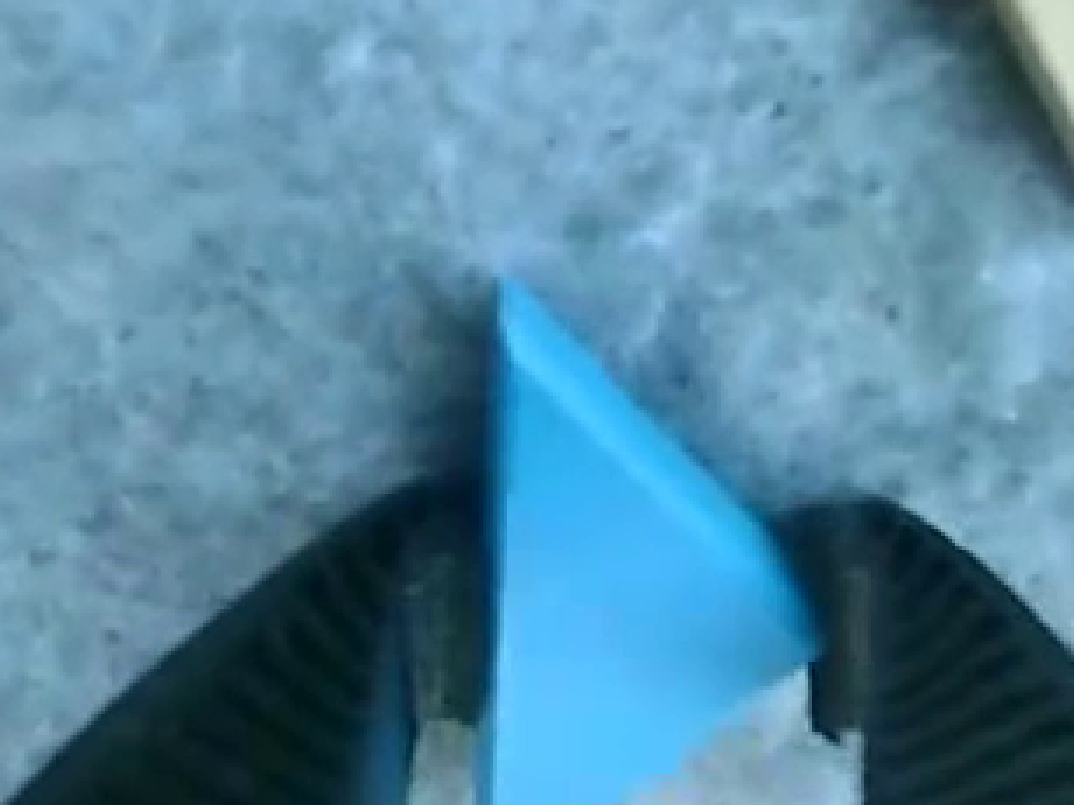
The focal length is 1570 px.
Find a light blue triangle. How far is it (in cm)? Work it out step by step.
Position in the image: (655, 607)
Edge pixels: (493, 589), (804, 602)
Size in the image = √((804 - 493)² + (602 - 589)²) = 311 px
Real size ≈ 2.2 cm
Depth = focal length × real size / size in the image = 1570 × 2.2 / 311 = 11.1 cm
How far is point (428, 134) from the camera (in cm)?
10.4
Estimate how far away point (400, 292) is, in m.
0.108
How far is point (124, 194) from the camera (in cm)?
10.5
